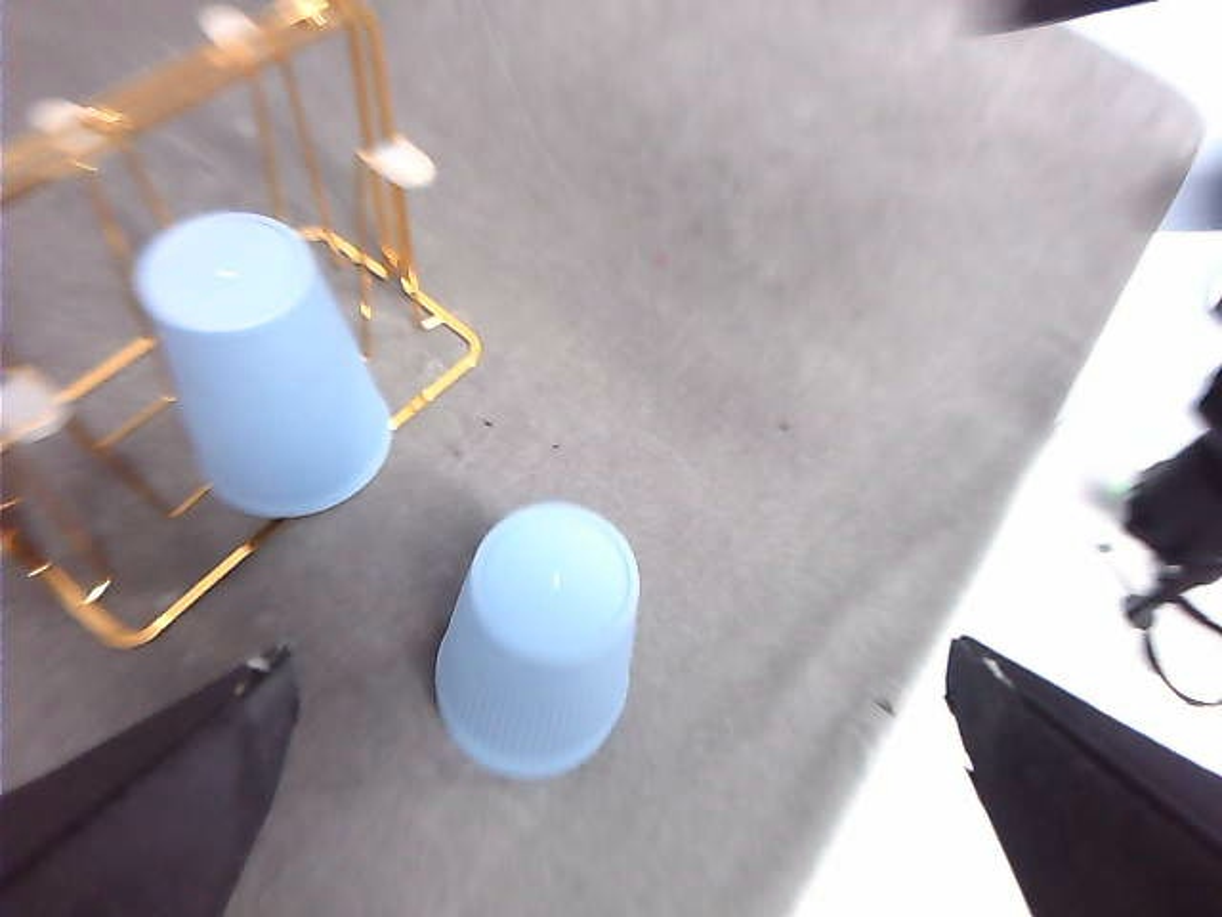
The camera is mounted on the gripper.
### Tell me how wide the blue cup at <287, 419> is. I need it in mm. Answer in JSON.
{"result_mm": 67}

